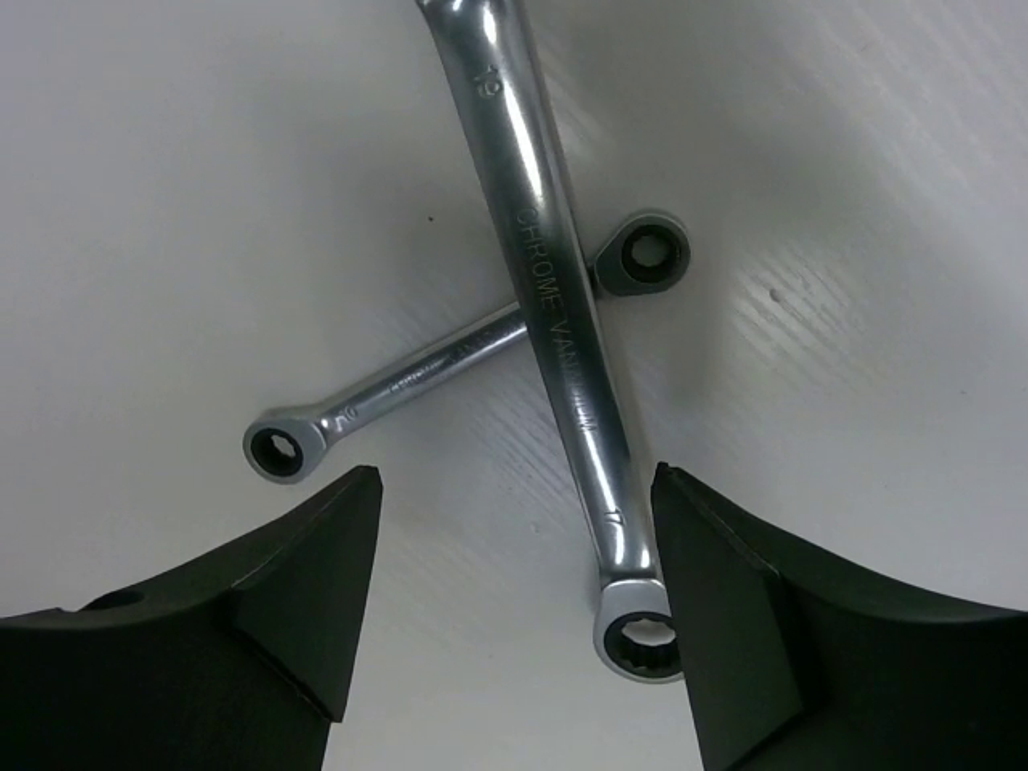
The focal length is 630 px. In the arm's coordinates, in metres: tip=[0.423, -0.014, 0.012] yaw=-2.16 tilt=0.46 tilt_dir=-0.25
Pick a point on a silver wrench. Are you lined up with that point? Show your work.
Silver wrench: at (484, 36)
Where the gripper would land: (530, 432)
Offset right in the image ≈ -0.009 m
Offset up in the image ≈ 0.095 m
Image right, in the arm's axes = (cos(yaw), sin(yaw)) = (cos(-2.16), sin(-2.16)) = (-0.556, -0.831)
Image up, in the arm's axes = (-sin(yaw), cos(yaw)) = (0.831, -0.556)
Move = offset right * image right + offset up * image up = -0.009 * (-0.556, -0.831) + 0.095 * (0.831, -0.556) = (0.084, -0.045) m
Target = tip + move = (0.423, -0.014) + (0.084, -0.045) = (0.507, -0.059) m
Length of the move = sqrt(0.084^2 + (-0.045)^2) = 0.095 m
Lined up (within 0.02 m)? 0.095 >= 0.02, so no
